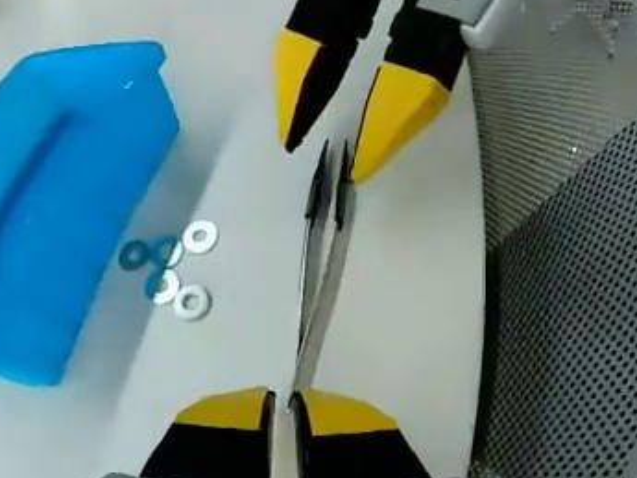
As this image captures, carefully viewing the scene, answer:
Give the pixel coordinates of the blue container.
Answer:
[36,200]

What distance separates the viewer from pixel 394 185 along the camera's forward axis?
18.0 cm

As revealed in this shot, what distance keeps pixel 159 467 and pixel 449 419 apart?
0.352ft

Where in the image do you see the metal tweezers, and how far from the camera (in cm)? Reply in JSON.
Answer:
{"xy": [316, 255], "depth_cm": 16.7}

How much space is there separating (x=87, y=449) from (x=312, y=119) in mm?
177

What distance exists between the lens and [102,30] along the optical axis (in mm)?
282

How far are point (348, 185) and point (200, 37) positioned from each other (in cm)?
17.7

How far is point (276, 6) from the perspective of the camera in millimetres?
267

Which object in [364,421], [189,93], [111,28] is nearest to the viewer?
[364,421]

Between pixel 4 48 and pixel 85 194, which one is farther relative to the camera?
pixel 4 48

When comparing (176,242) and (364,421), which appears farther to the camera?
(176,242)

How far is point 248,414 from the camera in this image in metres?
0.095

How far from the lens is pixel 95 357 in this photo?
148 mm

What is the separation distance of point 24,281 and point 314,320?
117 millimetres

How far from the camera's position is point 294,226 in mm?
174

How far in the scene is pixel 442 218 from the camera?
0.171m

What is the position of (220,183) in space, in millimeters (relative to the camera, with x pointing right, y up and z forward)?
(-48, 27, 187)

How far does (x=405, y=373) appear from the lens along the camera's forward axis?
0.141 meters

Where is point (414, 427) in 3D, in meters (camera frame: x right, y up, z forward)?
(0.037, -0.071, 0.131)
